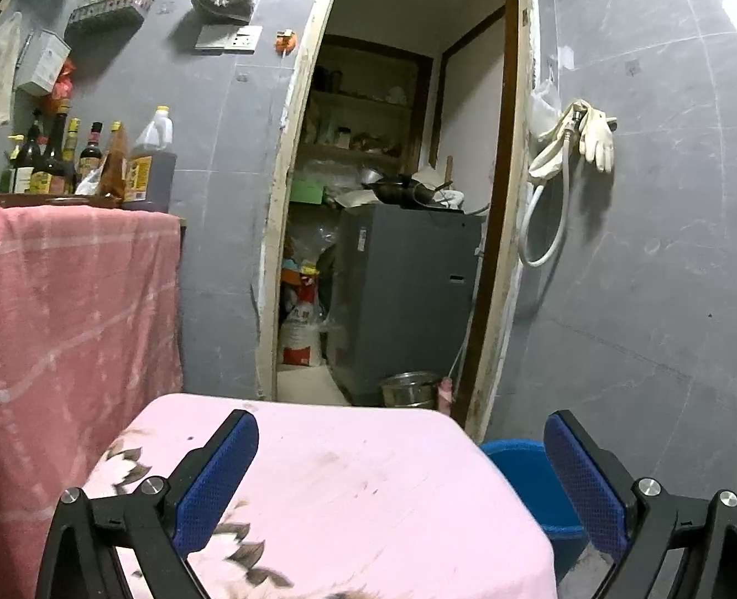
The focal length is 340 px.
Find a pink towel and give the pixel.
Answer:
(64, 319)

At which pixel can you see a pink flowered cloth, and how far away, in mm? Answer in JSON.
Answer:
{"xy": [340, 506], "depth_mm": 280}

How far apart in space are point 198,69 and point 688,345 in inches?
53.74

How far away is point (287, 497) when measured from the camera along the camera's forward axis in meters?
0.283

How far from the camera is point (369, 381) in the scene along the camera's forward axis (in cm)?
137.6

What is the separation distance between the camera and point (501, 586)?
0.182 m

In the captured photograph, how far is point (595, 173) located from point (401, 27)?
1.682 m

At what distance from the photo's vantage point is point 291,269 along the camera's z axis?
172.3 cm

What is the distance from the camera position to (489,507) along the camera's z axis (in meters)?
0.283

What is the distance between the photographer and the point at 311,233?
2026mm

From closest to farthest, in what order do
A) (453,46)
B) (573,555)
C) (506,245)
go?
(573,555) → (506,245) → (453,46)

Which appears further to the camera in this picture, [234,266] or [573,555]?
[234,266]

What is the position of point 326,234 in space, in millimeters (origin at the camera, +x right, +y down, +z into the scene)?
(-258, -397, 2038)

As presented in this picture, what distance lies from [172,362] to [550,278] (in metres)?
1.095

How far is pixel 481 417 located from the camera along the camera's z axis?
43.74 inches

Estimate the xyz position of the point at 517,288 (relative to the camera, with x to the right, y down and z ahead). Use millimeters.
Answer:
(482, -39, 1026)

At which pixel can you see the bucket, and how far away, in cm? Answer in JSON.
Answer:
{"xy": [528, 474], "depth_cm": 52.8}

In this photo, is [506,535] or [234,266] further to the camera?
[234,266]

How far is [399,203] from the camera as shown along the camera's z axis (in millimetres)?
1432

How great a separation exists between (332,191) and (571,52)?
4.940 ft
